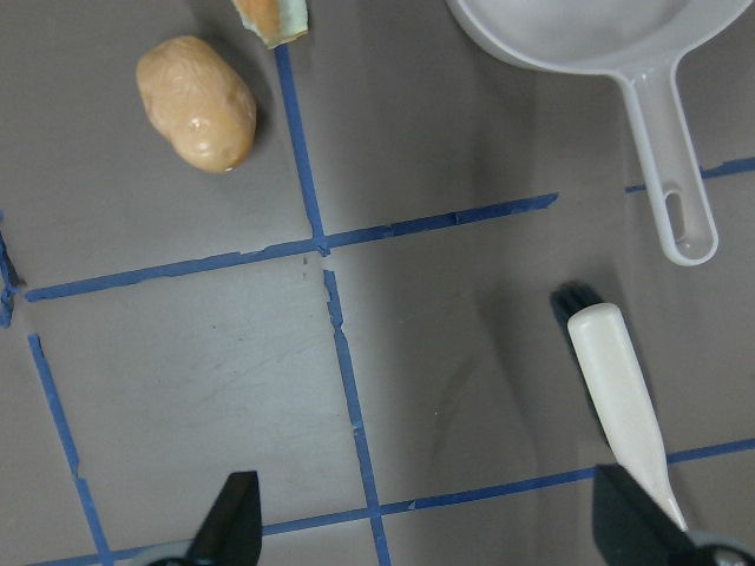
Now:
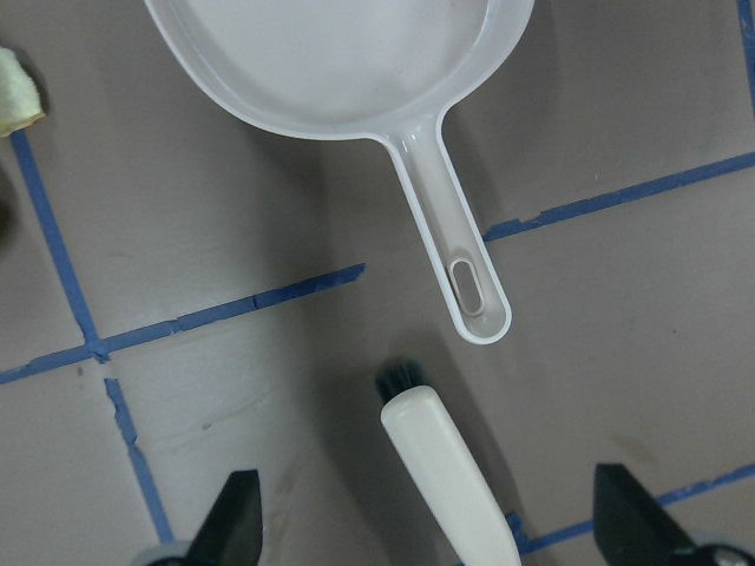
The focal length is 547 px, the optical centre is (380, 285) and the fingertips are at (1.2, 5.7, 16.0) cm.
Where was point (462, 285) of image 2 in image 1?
[671, 214]
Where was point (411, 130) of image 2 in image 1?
[643, 71]
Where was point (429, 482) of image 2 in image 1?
[600, 386]
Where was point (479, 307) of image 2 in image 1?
[682, 234]
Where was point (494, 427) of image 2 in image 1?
[648, 353]
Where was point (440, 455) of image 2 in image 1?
[614, 364]
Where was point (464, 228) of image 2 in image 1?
[680, 163]
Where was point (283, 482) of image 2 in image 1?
[457, 376]
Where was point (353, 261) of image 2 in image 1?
[548, 189]
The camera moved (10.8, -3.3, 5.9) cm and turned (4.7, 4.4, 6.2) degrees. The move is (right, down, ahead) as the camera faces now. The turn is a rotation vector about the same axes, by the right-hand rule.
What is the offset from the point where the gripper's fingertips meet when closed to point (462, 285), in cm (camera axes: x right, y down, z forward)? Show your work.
Match in image 1: (671, 214)
Lens distortion: small
Without the rotation = (671, 214) rotated by (-4.7, -4.4, -6.2) degrees = (610, 234)
Parallax in x = 610 - 462 = 148 px
Pixels from centre = 610 - 380 = 230 px
Depth = (focal length × move right - pixels from centre × move ahead) / parallax = (547 × 10.8 - 230 × 5.9) / 148 = (5907.6 - 1357) / 148 = 4550.6 / 148 = 30.7 cm
Right of the camera = (x - centre x) × depth / focal length = (462 - 380) × 30.7 / 547 = 4.6 cm
Down from the camera = (y - centre y) × depth / focal length = (285 - 285) × 30.7 / 547 = 0.0 cm
From the fingertips = (right, down, depth) - fingertips = (4.6, 0.0, 30.7) - (1.2, 5.7, 16.0) = (3.4, -5.7, 14.7) cm
Is that point where the fingertips would close? no
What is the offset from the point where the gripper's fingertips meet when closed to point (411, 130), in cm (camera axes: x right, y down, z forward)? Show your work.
Match in image 1: (643, 71)
Lens distortion: small
Without the rotation = (643, 71) rotated by (-4.7, -4.4, -6.2) degrees = (566, 104)
Parallax in x = 566 - 411 = 155 px
Pixels from centre = 566 - 380 = 186 px
Depth = (focal length × move right - pixels from centre × move ahead) / parallax = (547 × 10.8 - 186 × 5.9) / 155 = (5907.6 - 1097.4) / 155 = 4810.2 / 155 = 31.0 cm
Right of the camera = (x - centre x) × depth / focal length = (411 - 380) × 31.0 / 547 = 1.8 cm
Down from the camera = (y - centre y) × depth / focal length = (130 - 285) × 31.0 / 547 = -8.8 cm
From the fingertips = (right, down, depth) - fingertips = (1.8, -8.8, 31.0) - (1.2, 5.7, 16.0) = (0.6, -14.5, 15.0) cm
Is that point where the fingertips would close? no
